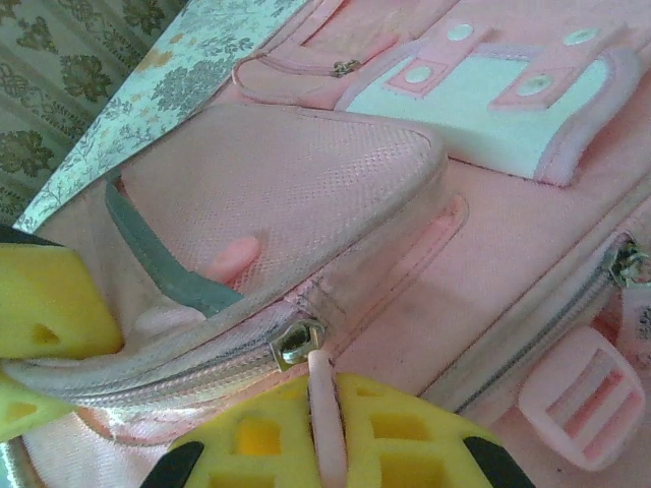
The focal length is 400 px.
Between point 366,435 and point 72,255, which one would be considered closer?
point 366,435

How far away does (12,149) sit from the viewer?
54.6 cm

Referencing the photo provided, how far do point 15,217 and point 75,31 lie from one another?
281 mm

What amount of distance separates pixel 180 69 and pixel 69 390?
507mm

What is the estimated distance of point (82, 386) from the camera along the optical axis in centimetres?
9.2

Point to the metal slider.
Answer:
(297, 343)

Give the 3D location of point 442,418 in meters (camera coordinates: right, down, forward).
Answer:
(0.020, 0.030, 0.069)

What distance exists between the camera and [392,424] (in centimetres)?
7.1

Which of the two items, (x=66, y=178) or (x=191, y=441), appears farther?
(x=66, y=178)

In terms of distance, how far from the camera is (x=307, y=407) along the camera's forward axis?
74mm

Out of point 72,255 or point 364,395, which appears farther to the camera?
point 72,255

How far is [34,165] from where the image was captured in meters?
0.570

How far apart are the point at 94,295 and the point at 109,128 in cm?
49.1

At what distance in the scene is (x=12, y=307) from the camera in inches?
3.62

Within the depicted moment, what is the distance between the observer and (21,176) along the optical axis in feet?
1.848

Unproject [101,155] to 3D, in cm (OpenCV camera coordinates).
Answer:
(-28.6, -11.2, 49.6)

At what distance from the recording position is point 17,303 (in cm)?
9.2

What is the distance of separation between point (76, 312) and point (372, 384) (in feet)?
0.256
